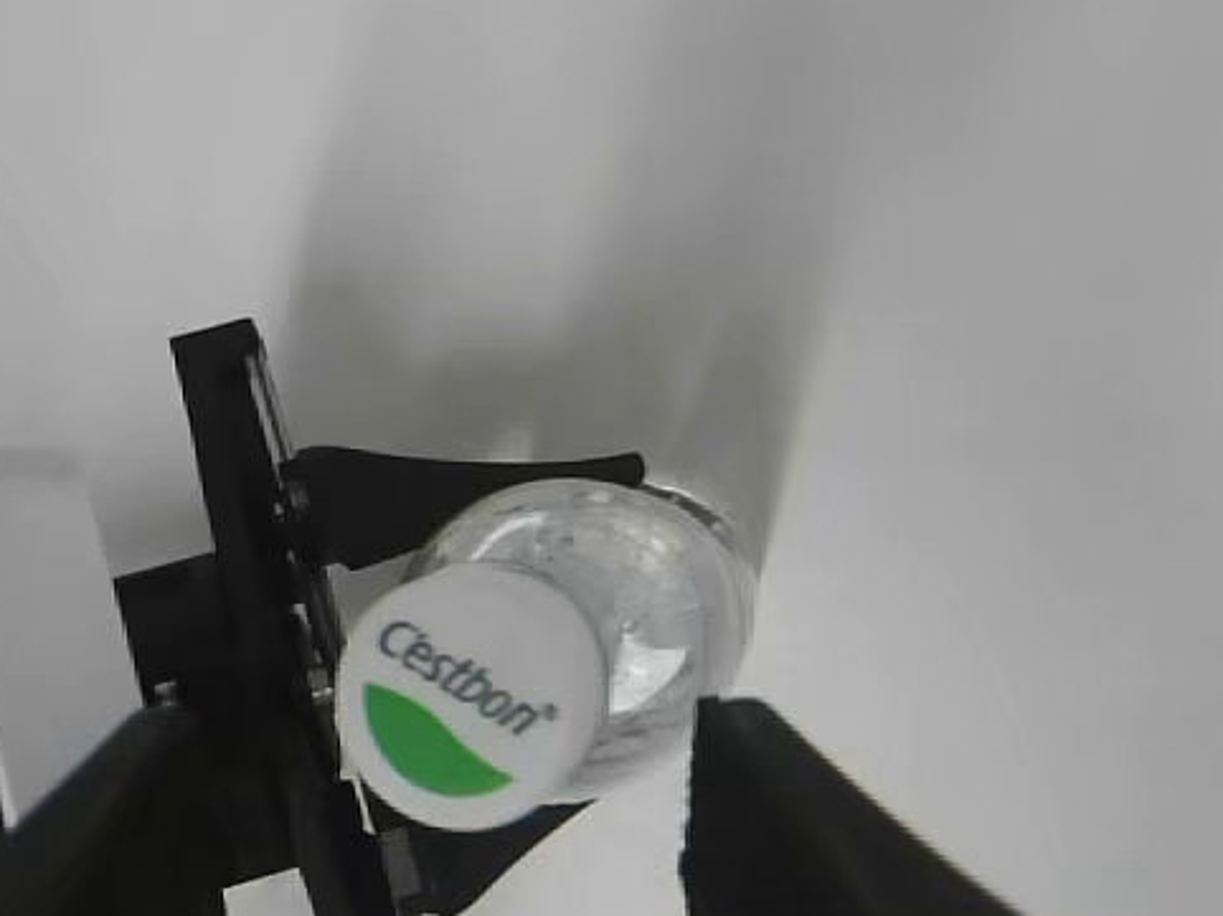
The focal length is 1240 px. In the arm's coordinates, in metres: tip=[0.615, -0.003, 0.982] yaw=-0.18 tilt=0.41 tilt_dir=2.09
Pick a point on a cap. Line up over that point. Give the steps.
Cap: at (470, 688)
Going straight down, the gripper lands at: (513, 712)
Gap right in the picture ≈ -0.006 m
Gap up in the picture ≈ 0.003 m
Picture right, in the arm's axes = (cos(yaw), sin(yaw)) = (cos(-0.18), sin(-0.18)) = (0.984, -0.179)
Picture up, in the arm's axes = (-sin(yaw), cos(yaw)) = (0.179, 0.984)
Move = gap right × picture right + gap up × picture up = -0.006 × (0.984, -0.179) + 0.003 × (0.179, 0.984) = (-0.005, 0.004) m
Target = tip + move = (0.615, -0.003) + (-0.005, 0.004) = (0.610, 0.001) m
Length of the move = √((-0.005)² + 0.004²) = 0.006 m
Already lined up (within 0.02 m)? 0.006 < 0.02, so yes
